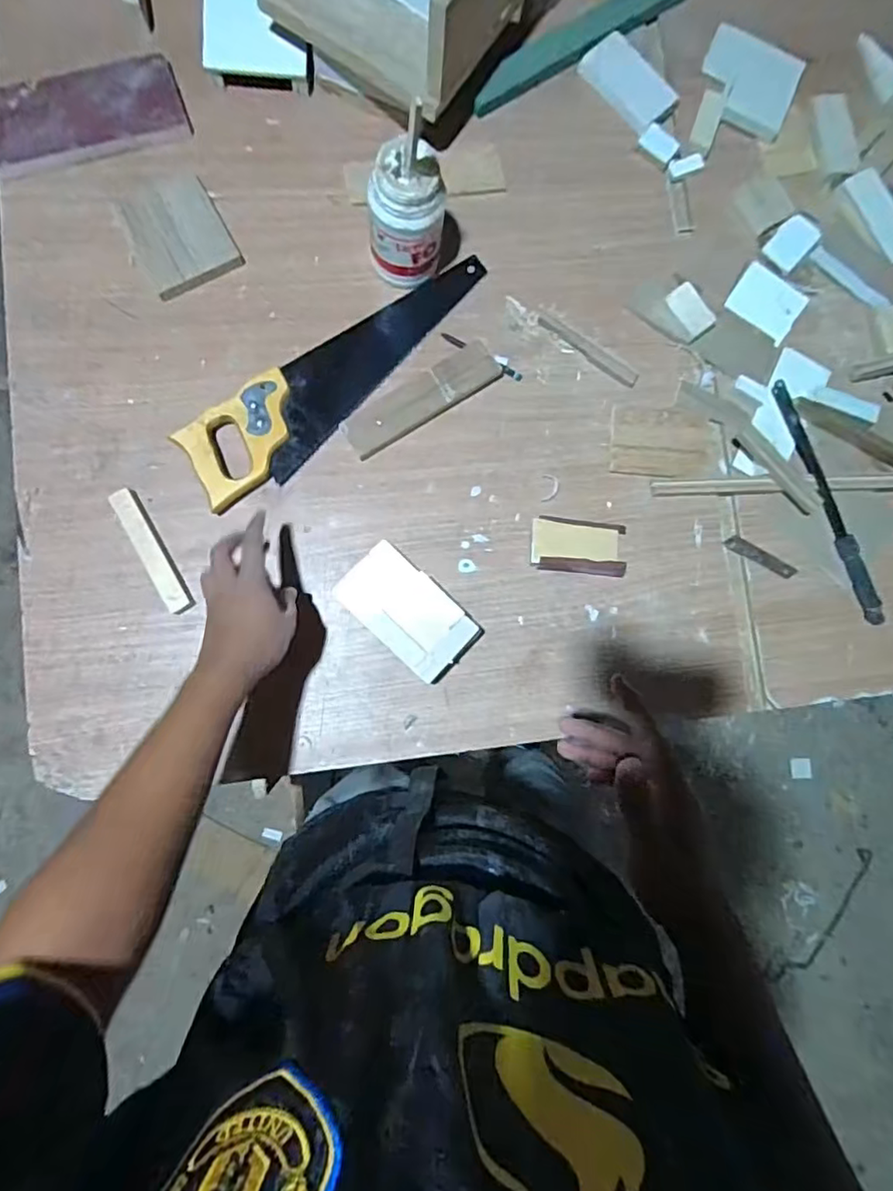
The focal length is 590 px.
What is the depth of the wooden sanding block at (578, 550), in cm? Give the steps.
Endpoints: (530, 553), (625, 563)
True size ≈ 10.9 cm
Apparent size = √((625 - 530)² + (563 - 553)²) = 96 px
Depth = focal length · true size / apparent size = 590 · 10.9 / 96 = 67.0 cm
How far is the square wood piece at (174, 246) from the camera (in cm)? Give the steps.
Endpoints: (148, 184), (199, 286)
True size ≈ 12.7 cm
Apparent size = √((199 - 148)² + (286 - 184)²) = 114 px
Depth = focal length · true size / apparent size = 590 · 12.7 / 114 = 65.7 cm
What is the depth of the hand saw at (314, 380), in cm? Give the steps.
Endpoints: (194, 472), (486, 272)
True size ≈ 39.0 cm
Apparent size = √((486 - 194)² + (472 - 272)²) = 354 px
Depth = focal length · true size / apparent size = 590 · 39.0 / 354 = 65.0 cm
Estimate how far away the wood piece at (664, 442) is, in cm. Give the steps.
Endpoints: (609, 440), (720, 445)
True size ≈ 13.1 cm
Apparent size = √((720 - 609)² + (445 - 440)²) = 111 px
Depth = focal length · true size / apparent size = 590 · 13.1 / 111 = 69.6 cm
